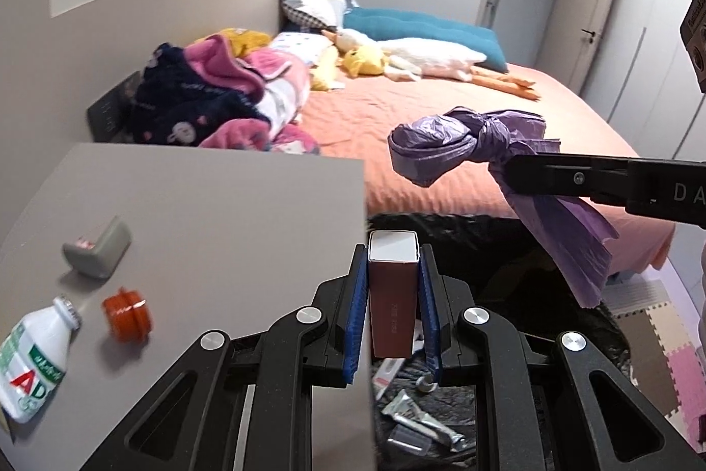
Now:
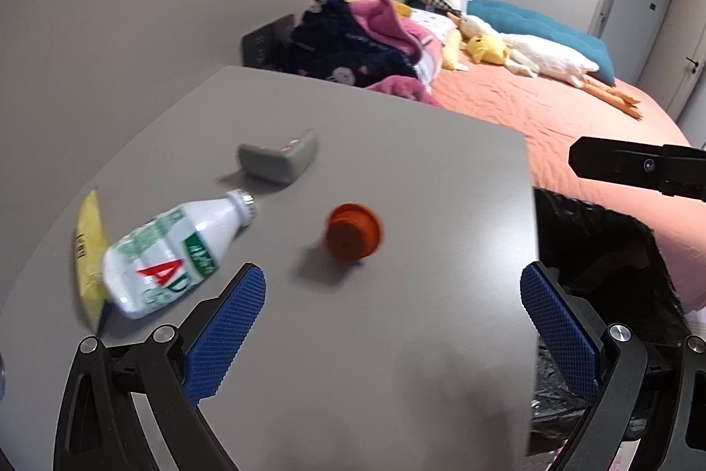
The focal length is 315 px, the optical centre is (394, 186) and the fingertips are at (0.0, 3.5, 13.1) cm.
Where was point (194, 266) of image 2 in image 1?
[43, 374]
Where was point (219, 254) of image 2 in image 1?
[59, 360]
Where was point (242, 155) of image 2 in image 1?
[67, 255]
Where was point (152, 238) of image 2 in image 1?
[11, 352]
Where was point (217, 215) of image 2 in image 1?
[49, 324]
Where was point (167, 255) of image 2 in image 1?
[23, 367]
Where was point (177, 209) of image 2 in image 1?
[21, 322]
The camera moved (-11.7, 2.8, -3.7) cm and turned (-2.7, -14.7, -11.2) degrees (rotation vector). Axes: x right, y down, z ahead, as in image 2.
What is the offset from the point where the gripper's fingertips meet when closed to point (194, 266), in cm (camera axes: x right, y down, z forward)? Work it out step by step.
Match in image 1: (43, 374)
Lens distortion: too large to triangulate
Estimated depth ≈ 19.2 cm
Right of the camera ≈ -14.7 cm
Down from the camera ≈ 5.9 cm
From the fingertips = (right, down, depth) - fingertips = (-14.7, 5.9, 19.2) - (0.0, 3.5, 13.1) = (-14.7, 2.4, 6.1) cm
If I closed now, would that point be between the fingertips? no
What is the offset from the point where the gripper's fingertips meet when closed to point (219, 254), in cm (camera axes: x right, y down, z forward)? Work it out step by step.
Match in image 1: (59, 360)
Lens distortion: too large to triangulate
Estimated depth ≈ 21.1 cm
Right of the camera ≈ -13.4 cm
Down from the camera ≈ 5.2 cm
From the fingertips = (right, down, depth) - fingertips = (-13.4, 5.2, 21.1) - (0.0, 3.5, 13.1) = (-13.4, 1.7, 8.0) cm
If I closed now, would that point be between the fingertips? no
